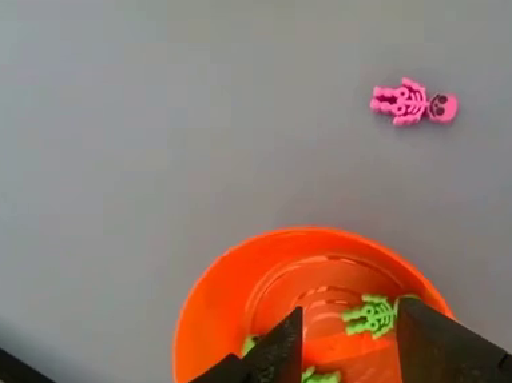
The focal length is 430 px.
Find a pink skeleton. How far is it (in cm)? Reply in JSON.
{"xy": [412, 103], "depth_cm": 17.6}
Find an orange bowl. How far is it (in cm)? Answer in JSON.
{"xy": [218, 300], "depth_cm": 18.8}
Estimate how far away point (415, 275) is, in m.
0.148
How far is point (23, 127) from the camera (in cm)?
24.1
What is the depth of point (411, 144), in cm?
18.8
